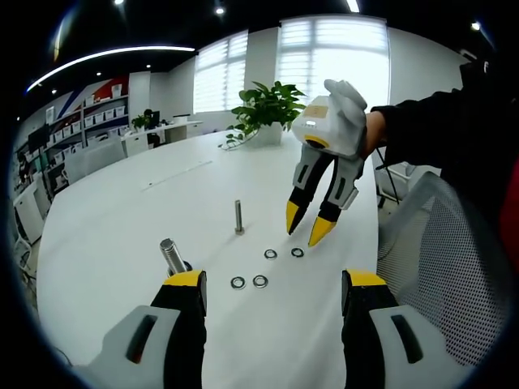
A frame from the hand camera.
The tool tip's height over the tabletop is 8.8cm.
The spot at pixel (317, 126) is 18.4cm above the tabletop.
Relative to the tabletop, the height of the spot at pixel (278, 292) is 0.0cm.
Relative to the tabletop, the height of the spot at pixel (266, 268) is 0.0cm.
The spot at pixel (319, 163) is 13.1cm above the tabletop.
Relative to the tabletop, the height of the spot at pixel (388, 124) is 20.5cm.
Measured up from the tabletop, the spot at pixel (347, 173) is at 13.2cm.
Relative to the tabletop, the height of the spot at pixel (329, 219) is 7.4cm.
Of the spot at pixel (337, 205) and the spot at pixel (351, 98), the spot at pixel (337, 205) is lower.
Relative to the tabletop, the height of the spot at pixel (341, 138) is 17.6cm.
